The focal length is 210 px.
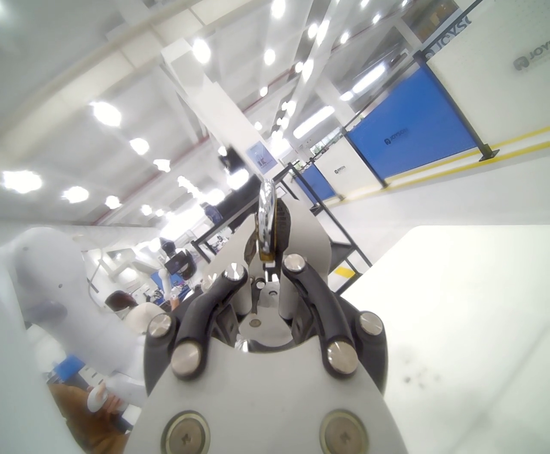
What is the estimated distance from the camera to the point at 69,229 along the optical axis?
442.7 centimetres

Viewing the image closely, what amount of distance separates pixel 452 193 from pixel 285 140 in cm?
499.5

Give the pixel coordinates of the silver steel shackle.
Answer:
(267, 215)

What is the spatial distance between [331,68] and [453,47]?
4336mm

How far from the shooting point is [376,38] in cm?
485.6

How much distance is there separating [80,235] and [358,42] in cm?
794.9

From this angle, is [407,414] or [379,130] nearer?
[407,414]

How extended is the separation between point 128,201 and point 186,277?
11.716 ft

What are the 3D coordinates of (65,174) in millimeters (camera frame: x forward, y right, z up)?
(3365, -3502, 779)

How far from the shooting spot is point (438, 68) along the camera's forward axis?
1.667m

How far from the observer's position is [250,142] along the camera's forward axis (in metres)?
2.983

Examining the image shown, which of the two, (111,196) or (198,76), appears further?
(111,196)

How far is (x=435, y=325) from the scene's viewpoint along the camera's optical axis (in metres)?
0.362

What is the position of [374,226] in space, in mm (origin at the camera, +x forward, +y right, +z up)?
(2491, 1272, -79)

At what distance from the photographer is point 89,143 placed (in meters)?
3.187

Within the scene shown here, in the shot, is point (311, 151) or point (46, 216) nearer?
point (46, 216)

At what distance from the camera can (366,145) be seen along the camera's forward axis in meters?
2.985

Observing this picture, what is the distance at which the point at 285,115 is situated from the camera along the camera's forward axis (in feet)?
19.226
